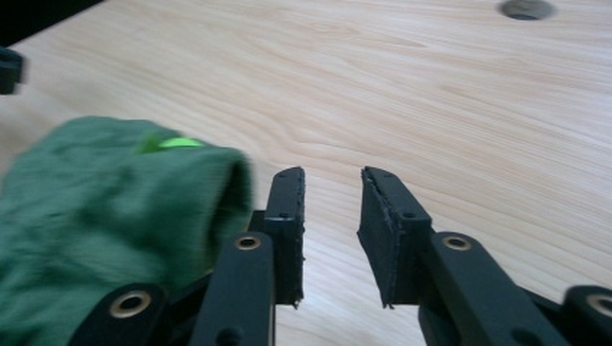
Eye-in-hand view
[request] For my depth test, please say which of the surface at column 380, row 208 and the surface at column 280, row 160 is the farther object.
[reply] the surface at column 280, row 160
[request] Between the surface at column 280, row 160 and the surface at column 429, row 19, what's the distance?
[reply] 23.3 cm
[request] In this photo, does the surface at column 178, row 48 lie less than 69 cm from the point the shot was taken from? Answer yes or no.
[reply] yes
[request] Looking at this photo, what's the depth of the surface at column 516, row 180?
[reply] 18.9 cm
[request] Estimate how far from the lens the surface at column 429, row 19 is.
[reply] 32.4 cm
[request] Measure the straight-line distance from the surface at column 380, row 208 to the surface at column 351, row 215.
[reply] 10.9 cm
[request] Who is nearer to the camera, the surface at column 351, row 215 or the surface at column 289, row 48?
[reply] the surface at column 351, row 215
